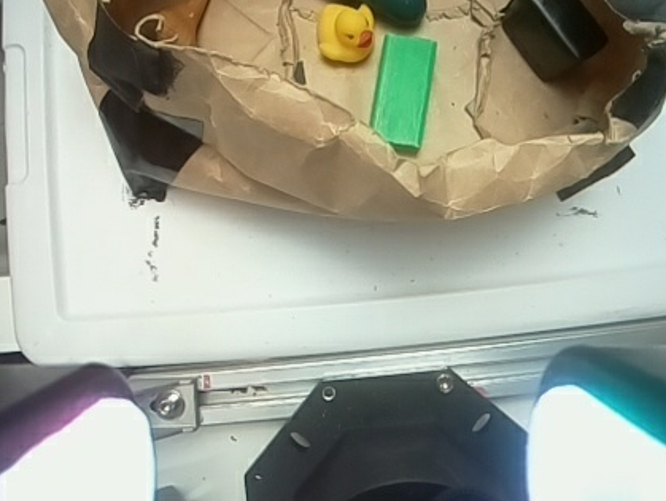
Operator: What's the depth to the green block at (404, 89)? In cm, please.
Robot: 28.1 cm
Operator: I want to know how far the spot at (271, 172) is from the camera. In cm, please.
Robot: 20.6 cm
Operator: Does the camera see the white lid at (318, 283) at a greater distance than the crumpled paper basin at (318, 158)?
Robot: yes
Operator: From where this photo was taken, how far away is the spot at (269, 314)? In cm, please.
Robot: 29.2 cm
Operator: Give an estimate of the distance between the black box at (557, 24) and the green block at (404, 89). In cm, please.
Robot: 8.2 cm
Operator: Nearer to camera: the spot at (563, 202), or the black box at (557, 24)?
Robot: the black box at (557, 24)
